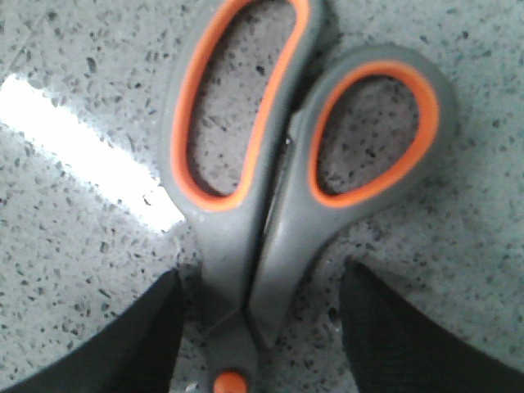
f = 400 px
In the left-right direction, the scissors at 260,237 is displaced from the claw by 0.002 metres left.
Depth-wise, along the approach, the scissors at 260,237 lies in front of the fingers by 0.007 metres.
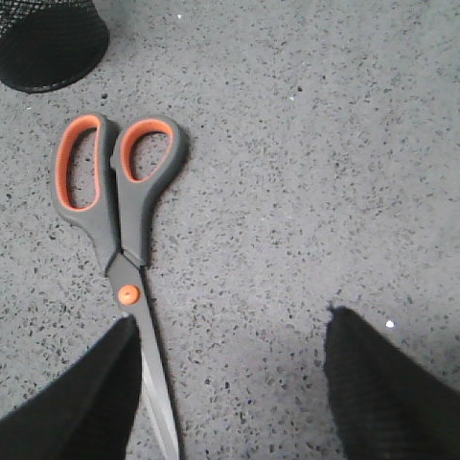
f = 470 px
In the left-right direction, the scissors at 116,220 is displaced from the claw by 0.063 metres left.
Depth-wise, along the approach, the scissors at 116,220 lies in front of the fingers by 0.140 metres.
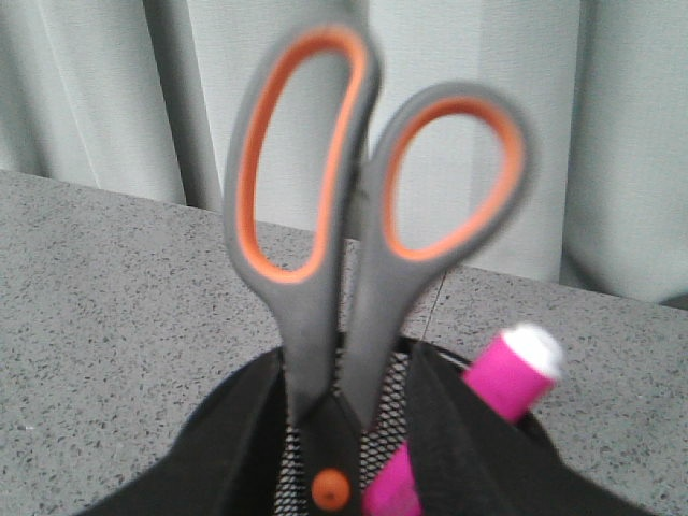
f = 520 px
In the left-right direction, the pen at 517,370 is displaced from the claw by 0.037 metres right.
